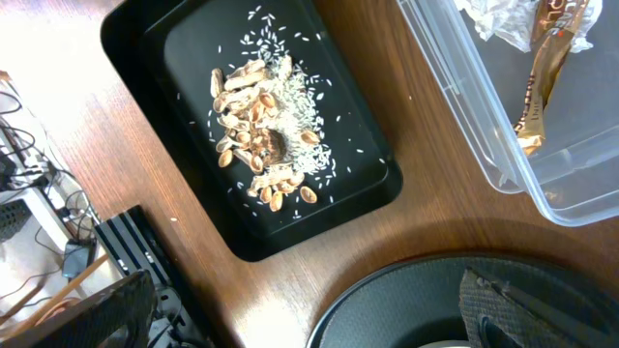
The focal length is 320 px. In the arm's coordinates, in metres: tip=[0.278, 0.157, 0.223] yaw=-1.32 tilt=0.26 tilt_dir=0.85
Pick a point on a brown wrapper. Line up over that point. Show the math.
Brown wrapper: pixel (548, 28)
Spot straight below the gripper: (344, 154)
Error right in the picture ≈ 0.151 m
Error up in the picture ≈ 0.108 m
Picture right, in the arm's axes = (cos(yaw), sin(yaw)) = (cos(-1.32), sin(-1.32)) = (0.248, -0.969)
Picture up, in the arm's axes = (-sin(yaw), cos(yaw)) = (0.969, 0.248)
Move = error right × picture right + error up × picture up = 0.151 × (0.248, -0.969) + 0.108 × (0.969, 0.248) = (0.142, -0.120) m
Target = tip + move = (0.278, 0.157) + (0.142, -0.120) = (0.420, 0.037) m
Distance to move = √(0.142² + (-0.120)²) = 0.186 m
Lined up before the move (within 0.02 m)? 0.186 ≥ 0.02, so no
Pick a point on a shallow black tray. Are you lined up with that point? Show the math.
Shallow black tray: pixel (164, 37)
Spot straight below the gripper: (344, 154)
Error right in the picture ≈ -0.182 m
Error up in the picture ≈ 0.114 m
Picture right, in the arm's axes = (cos(yaw), sin(yaw)) = (cos(-1.32), sin(-1.32)) = (0.248, -0.969)
Picture up, in the arm's axes = (-sin(yaw), cos(yaw)) = (0.969, 0.248)
Move = error right × picture right + error up × picture up = -0.182 × (0.248, -0.969) + 0.114 × (0.969, 0.248) = (0.065, 0.205) m
Target = tip + move = (0.278, 0.157) + (0.065, 0.205) = (0.343, 0.362) m
Distance to move = √(0.065² + 0.205²) = 0.215 m
Lined up (within 0.02 m)? 0.215 ≥ 0.02, so no
